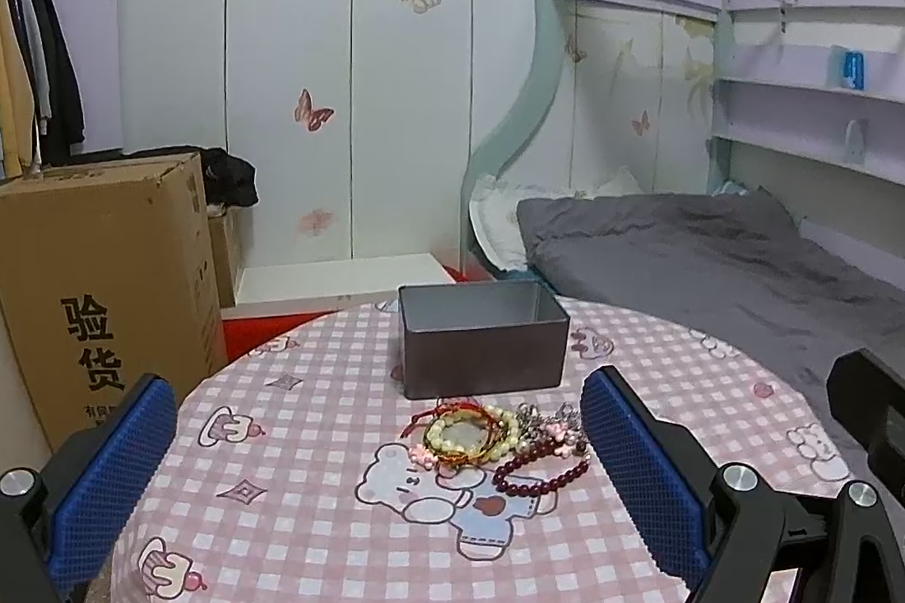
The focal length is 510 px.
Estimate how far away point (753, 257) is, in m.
1.15
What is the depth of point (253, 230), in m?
1.61
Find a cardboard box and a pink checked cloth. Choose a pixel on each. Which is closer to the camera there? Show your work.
Cardboard box: at (222, 219), depth ≈ 128.2 cm
Pink checked cloth: at (314, 601), depth ≈ 21.9 cm
Compare the depths: 21.9 < 128.2
Closer: pink checked cloth
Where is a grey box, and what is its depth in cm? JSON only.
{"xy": [474, 338], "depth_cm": 39.8}
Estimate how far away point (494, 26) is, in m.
1.55
